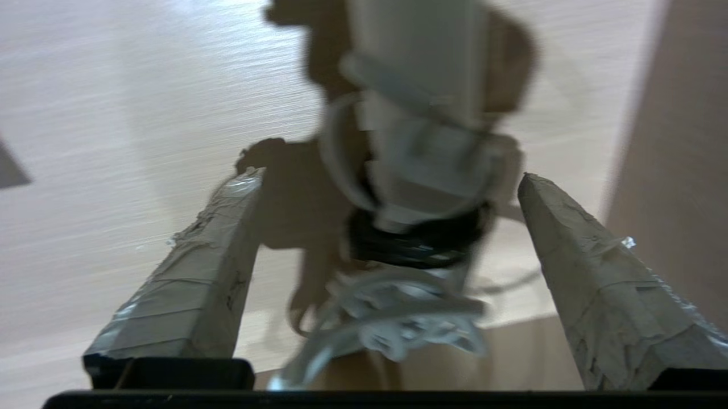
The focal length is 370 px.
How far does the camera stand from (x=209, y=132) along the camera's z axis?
13.9 centimetres

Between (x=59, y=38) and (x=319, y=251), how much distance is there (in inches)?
4.87

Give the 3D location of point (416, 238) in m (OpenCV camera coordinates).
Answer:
(0.017, 0.011, 0.125)

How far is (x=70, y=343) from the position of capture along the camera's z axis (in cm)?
18.1

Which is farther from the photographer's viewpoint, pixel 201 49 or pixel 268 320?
pixel 268 320

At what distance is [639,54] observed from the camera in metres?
0.147

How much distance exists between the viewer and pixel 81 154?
13.5 cm

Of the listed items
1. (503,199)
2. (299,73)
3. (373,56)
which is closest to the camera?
(373,56)

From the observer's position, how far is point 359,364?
21.4 cm

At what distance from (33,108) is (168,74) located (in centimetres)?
4.7

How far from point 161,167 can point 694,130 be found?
0.203 m

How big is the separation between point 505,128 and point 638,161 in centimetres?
6.4

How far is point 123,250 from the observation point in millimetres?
159

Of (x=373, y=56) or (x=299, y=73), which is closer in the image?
(x=373, y=56)

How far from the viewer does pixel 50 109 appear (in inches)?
4.94

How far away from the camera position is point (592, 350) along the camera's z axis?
83 mm

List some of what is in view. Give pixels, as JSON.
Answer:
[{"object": "cord", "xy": [392, 324]}, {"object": "hair dryer", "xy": [421, 170]}]

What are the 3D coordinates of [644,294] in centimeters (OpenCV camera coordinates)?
(6.0, 1.9, 7.7)
